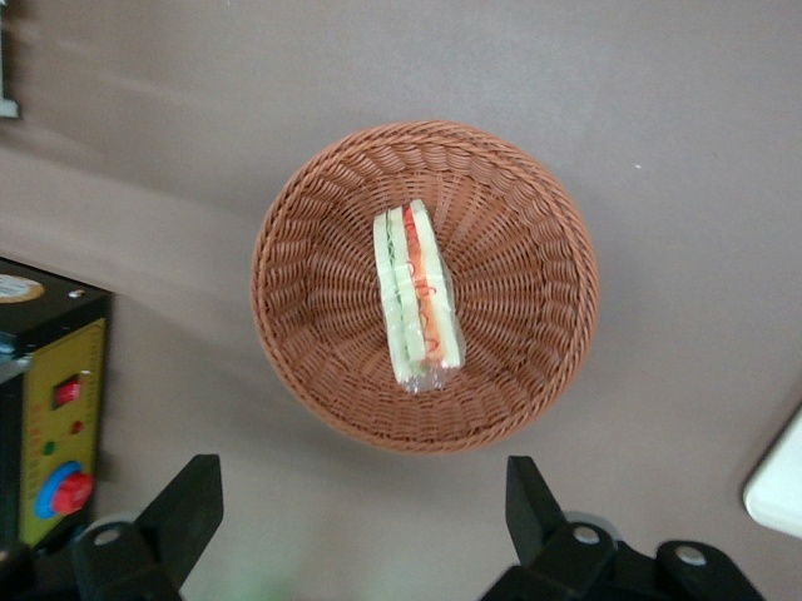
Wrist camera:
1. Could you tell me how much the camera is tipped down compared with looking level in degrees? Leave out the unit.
71
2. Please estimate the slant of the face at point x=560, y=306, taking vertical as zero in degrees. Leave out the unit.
26
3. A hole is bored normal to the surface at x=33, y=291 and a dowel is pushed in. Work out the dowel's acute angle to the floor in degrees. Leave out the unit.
0
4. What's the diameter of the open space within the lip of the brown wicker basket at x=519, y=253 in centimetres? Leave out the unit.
27
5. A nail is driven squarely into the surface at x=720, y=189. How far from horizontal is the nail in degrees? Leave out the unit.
90
